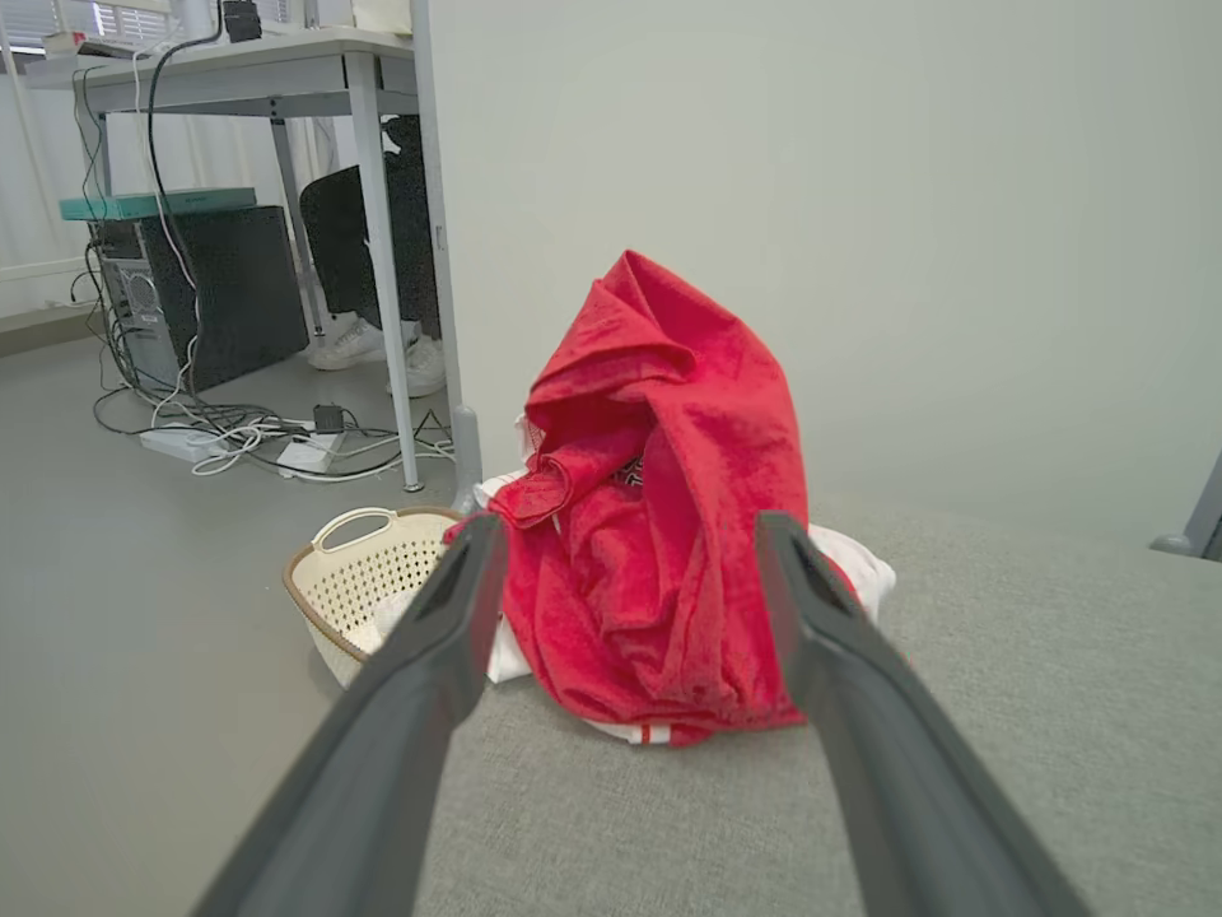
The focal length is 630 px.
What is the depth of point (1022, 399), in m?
0.705
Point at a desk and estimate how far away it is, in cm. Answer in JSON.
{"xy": [252, 77], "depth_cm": 114.1}
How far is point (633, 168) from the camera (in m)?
0.767
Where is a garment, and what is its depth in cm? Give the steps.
Pixel: (657, 510)
Edges: (642, 724), (654, 264)
Size in pixels = sqrt((654 - 642)**2 + (724 - 264)**2) = 460 px
Real size ~ 19.7 cm
Distance from the camera = focal length * real size / size in pixels = 630 * 19.7 / 460 = 27.0 cm
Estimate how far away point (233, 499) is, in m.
1.183
